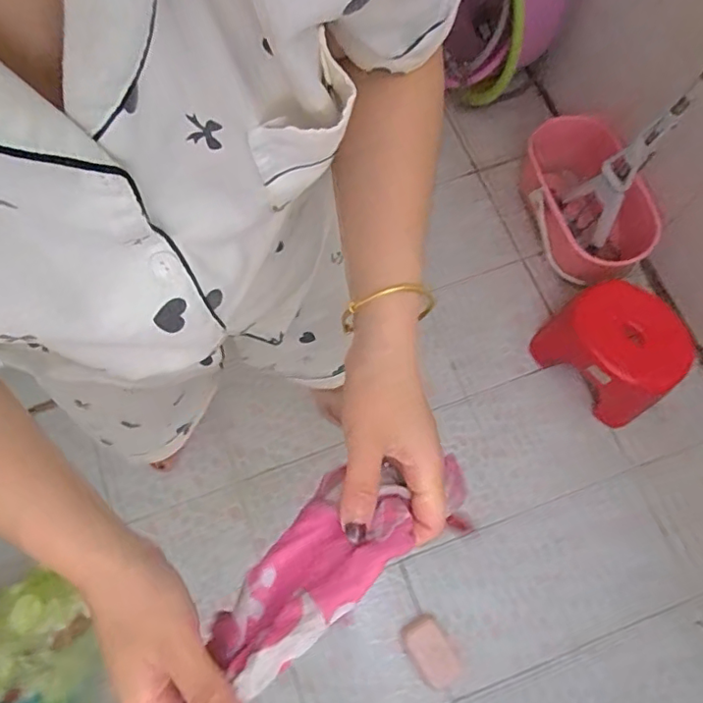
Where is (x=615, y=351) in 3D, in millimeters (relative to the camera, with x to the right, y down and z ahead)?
(585, 1, 1242)

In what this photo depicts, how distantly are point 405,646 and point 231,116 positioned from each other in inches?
46.90

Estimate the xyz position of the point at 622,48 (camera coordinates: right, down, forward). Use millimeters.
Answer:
(594, -663, 1226)

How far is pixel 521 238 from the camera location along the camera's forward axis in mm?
1432

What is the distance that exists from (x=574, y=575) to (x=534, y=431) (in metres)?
0.329

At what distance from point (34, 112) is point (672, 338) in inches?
49.86

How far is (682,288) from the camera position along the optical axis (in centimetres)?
136.8

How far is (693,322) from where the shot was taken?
53.69 inches

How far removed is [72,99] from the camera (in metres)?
0.199

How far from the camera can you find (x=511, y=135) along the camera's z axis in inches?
59.18

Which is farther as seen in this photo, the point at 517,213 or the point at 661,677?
the point at 517,213

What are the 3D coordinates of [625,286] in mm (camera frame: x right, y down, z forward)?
(605, -144, 1234)

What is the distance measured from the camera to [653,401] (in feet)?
3.911

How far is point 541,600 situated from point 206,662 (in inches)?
43.80

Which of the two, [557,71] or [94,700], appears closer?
[94,700]

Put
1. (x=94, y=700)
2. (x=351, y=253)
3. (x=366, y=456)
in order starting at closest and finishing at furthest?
(x=366, y=456), (x=351, y=253), (x=94, y=700)

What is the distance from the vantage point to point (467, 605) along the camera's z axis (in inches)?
47.61

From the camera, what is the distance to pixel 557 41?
141.3 centimetres

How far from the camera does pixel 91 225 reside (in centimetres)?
24.9

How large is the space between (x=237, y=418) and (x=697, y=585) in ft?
3.536

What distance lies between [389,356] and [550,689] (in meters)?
1.150

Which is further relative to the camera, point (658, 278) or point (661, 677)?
point (658, 278)

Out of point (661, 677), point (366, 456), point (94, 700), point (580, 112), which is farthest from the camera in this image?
point (580, 112)
